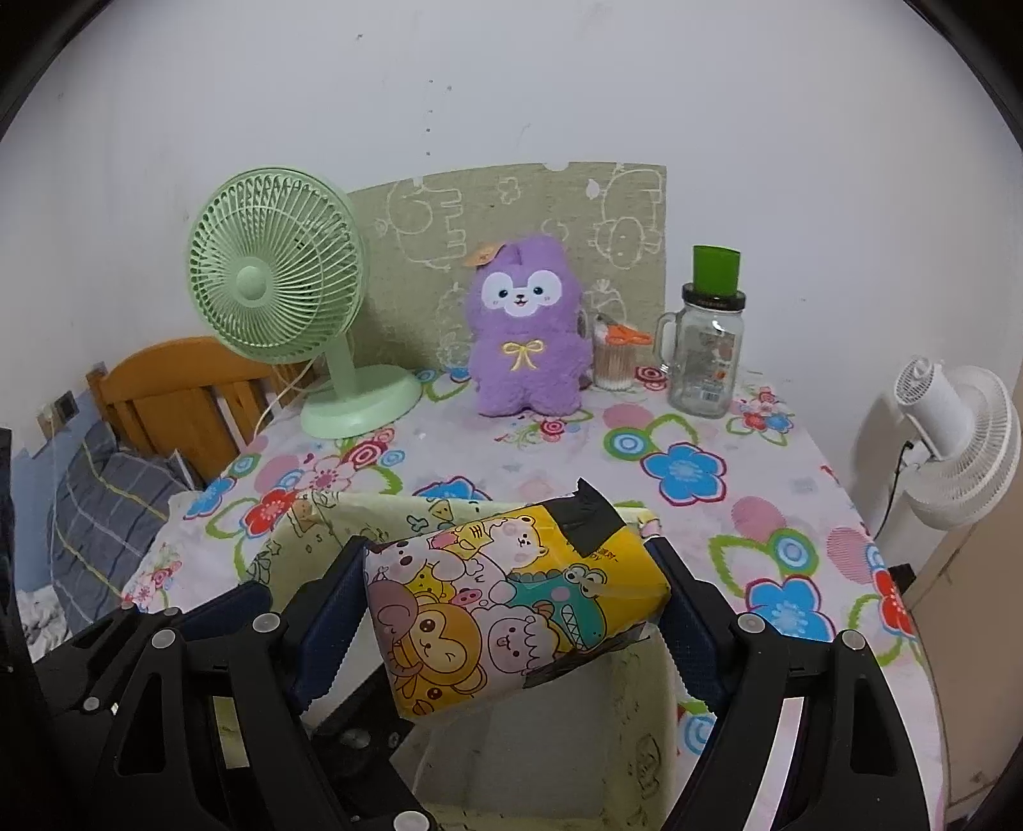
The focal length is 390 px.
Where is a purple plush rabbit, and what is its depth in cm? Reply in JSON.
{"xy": [531, 356], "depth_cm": 41.4}
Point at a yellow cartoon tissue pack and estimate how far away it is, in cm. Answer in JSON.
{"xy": [499, 604], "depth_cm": 8.7}
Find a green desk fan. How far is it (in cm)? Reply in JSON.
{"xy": [275, 252], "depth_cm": 28.7}
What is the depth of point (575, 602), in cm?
8.6
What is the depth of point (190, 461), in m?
0.76
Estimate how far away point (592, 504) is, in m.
0.11
